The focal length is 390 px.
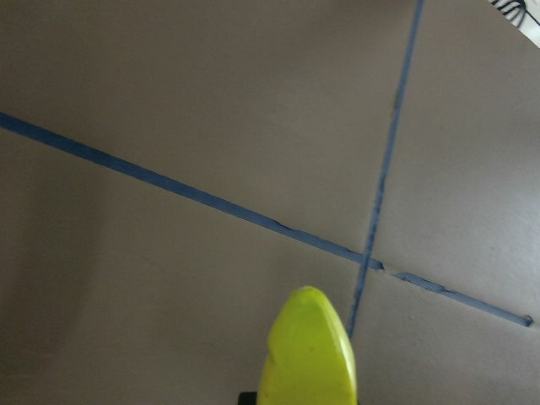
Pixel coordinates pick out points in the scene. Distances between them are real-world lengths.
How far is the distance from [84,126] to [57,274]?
0.106 meters

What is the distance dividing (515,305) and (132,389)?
536mm

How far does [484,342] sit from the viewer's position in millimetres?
533

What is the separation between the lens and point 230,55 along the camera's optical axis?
0.348 metres

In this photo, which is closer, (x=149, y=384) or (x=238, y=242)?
(x=149, y=384)

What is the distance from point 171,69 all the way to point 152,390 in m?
0.254

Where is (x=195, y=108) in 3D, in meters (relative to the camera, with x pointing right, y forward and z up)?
(-0.063, 0.329, 0.081)

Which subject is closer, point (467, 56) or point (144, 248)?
point (144, 248)

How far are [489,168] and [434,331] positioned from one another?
0.798 feet

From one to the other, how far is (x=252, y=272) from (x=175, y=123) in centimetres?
14.5

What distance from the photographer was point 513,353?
56.4 centimetres

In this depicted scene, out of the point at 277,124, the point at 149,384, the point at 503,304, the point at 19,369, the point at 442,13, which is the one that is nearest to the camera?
the point at 19,369

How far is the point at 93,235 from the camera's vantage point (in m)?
0.284

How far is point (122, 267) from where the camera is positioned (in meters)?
0.295

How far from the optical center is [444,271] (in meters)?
0.486

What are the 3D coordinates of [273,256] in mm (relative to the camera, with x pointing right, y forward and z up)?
(3, 363, -47)

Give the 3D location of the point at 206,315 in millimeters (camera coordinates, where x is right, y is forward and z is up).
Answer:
(-54, 328, -93)

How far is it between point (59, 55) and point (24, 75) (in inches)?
1.09

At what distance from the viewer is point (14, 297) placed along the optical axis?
0.258 meters

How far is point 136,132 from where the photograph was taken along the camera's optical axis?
0.996 ft

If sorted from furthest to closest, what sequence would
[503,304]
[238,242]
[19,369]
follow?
1. [503,304]
2. [238,242]
3. [19,369]

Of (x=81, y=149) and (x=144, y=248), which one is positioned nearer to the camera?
(x=81, y=149)

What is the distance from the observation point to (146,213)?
305 millimetres
